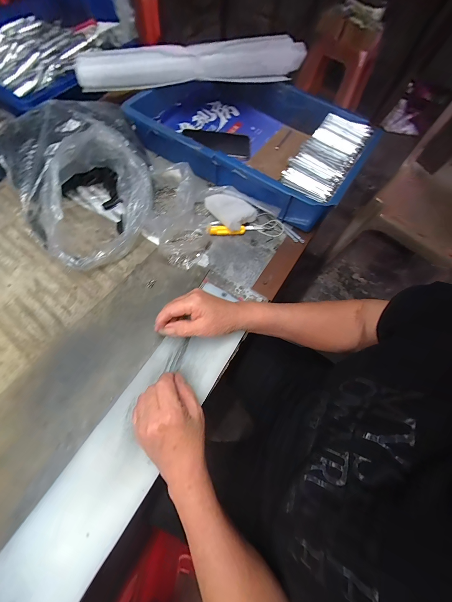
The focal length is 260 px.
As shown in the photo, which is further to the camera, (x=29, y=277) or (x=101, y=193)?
(x=101, y=193)

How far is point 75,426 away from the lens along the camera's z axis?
1.044 feet

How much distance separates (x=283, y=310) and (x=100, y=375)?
26.4cm

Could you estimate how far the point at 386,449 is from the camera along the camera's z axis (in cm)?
20.5

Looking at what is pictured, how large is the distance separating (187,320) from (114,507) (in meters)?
0.219

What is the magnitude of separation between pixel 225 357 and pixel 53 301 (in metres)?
0.270

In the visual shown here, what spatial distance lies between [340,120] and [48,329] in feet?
2.068

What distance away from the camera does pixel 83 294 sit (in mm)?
392

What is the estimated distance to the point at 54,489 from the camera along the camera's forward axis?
0.288m

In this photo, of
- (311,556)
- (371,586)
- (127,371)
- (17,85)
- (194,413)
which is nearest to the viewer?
(371,586)

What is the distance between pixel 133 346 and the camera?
0.368 m

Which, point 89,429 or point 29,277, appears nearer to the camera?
point 89,429

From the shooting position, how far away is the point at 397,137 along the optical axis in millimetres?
1446

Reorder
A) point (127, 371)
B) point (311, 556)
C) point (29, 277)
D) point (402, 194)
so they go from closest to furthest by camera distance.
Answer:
point (311, 556) → point (127, 371) → point (29, 277) → point (402, 194)

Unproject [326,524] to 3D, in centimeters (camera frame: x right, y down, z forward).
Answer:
(8.2, 18.3, 20.9)

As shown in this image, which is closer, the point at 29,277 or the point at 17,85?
the point at 29,277

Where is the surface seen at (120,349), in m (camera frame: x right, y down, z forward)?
(-0.150, 0.069, 0.364)

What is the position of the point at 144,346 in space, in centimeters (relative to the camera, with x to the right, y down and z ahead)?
(-11.8, 6.5, 36.9)

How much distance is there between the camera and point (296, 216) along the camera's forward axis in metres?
0.470

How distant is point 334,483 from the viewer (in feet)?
0.745

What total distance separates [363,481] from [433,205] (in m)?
0.962

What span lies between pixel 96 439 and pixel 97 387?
6.2cm

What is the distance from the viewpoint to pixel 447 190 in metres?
0.862
